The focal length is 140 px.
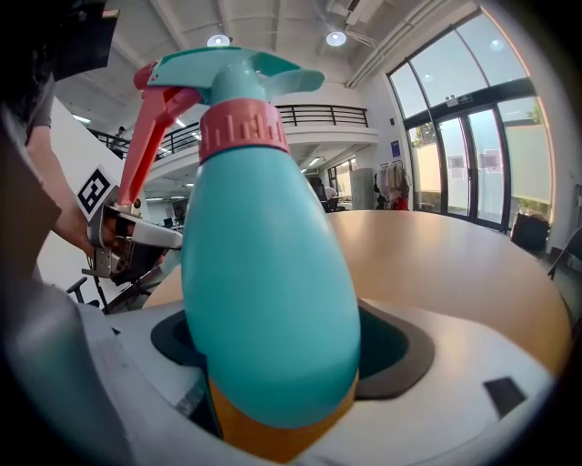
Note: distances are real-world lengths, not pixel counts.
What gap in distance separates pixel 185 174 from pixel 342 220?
17.893 feet

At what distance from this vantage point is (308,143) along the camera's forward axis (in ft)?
10.79

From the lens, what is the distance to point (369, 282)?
0.650ft

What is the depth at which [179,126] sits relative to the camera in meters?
4.32

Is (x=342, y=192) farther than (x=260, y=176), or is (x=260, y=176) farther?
(x=342, y=192)

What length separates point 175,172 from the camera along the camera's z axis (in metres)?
3.40

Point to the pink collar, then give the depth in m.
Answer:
(241, 132), 0.144 m

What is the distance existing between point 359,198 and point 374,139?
6.523 ft

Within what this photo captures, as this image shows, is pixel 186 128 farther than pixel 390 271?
Yes

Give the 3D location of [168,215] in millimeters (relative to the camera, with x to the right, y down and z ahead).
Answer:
(-6860, -955, 6451)

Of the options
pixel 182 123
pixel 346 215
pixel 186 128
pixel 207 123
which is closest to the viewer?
pixel 207 123

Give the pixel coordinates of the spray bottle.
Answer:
(265, 292)

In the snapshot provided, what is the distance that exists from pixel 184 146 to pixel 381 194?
19.545ft

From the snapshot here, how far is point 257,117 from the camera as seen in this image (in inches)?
5.68

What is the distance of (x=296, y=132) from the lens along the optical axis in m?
3.04

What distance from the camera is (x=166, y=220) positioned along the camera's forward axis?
225.52 inches

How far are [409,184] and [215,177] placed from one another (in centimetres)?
429.4

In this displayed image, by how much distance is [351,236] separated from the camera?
0.41 meters

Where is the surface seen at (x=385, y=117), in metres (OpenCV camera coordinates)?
(2.756, -3.231, 2.739)
